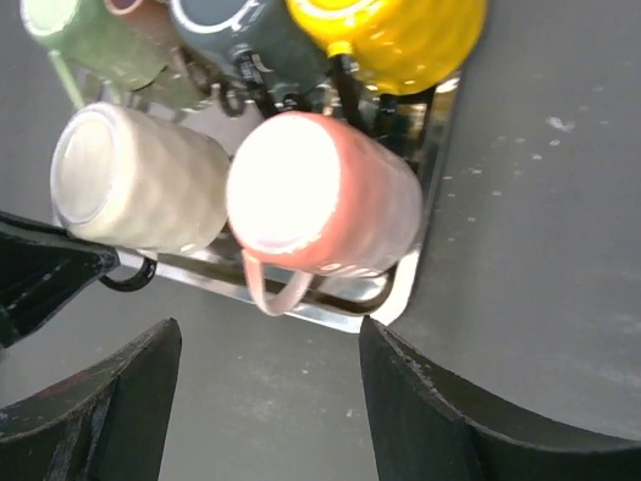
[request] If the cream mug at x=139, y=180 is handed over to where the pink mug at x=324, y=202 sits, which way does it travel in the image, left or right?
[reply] Right
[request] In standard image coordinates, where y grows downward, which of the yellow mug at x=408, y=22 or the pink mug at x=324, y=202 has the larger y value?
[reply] The pink mug
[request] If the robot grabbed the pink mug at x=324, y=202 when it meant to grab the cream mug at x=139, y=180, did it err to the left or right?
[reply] Right
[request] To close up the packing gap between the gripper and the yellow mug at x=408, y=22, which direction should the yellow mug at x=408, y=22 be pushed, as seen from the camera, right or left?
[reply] Left
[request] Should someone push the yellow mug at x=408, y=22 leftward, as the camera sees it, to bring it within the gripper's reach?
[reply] Yes
